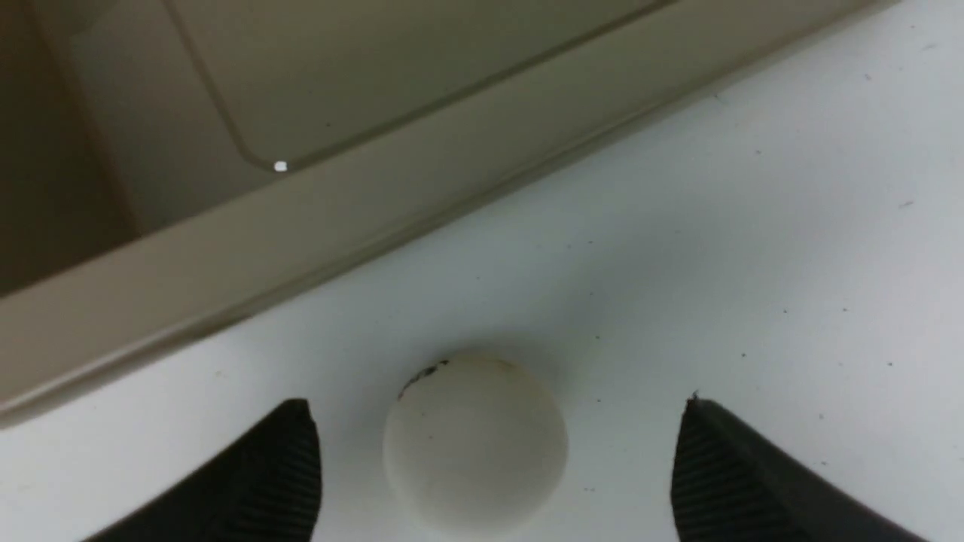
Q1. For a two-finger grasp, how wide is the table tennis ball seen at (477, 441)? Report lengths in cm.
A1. 4.2 cm

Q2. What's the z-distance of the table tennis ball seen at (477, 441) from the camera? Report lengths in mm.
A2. 158 mm

